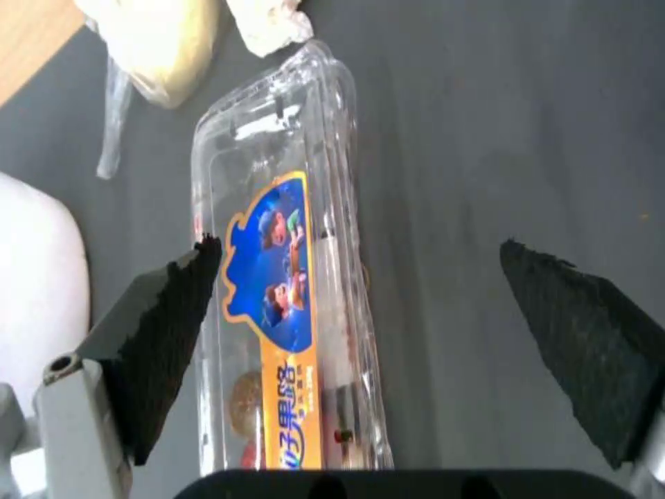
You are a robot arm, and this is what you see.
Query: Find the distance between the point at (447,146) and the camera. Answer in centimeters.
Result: The camera depth at the point at (447,146) is 17.2 centimetres.
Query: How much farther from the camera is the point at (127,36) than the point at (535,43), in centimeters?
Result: From the viewpoint, the point at (127,36) is farther than the point at (535,43) by approximately 5.8 centimetres.
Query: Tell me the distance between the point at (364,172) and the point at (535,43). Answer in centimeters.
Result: As the crow flies, the point at (364,172) to the point at (535,43) is 9.5 centimetres.
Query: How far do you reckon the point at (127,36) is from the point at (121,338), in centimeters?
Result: Measured in 3D, the distance from the point at (127,36) to the point at (121,338) is 20.8 centimetres.
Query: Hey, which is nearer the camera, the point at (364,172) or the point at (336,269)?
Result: Comparing the point at (364,172) with the point at (336,269), the nearer to the camera is the point at (336,269).
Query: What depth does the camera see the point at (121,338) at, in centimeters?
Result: The point at (121,338) sits 7.3 centimetres from the camera.
